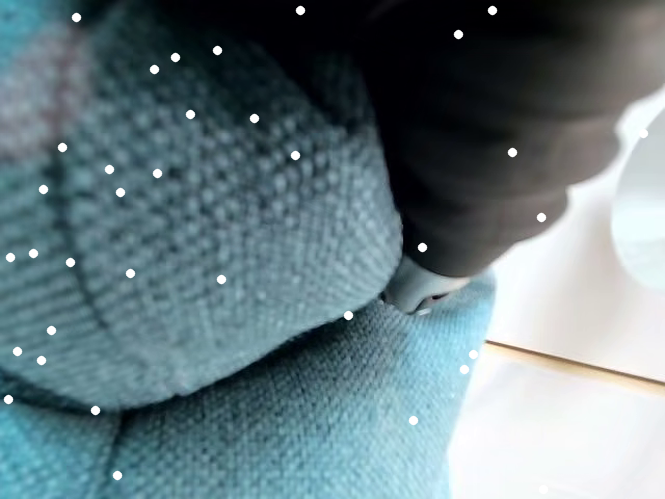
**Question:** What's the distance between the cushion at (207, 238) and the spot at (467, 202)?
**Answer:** Just about 5.1 cm.

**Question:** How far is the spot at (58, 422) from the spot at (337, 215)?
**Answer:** Around 6.4 cm, point to point.

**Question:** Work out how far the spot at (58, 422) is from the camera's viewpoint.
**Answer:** That's 5.7 cm.

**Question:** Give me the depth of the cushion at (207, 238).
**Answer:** The depth is 5.5 cm.

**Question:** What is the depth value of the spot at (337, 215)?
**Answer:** Maybe 6.0 cm.

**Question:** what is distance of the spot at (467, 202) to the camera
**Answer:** Somewhere near 6.4 cm.

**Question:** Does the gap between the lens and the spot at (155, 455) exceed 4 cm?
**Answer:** yep

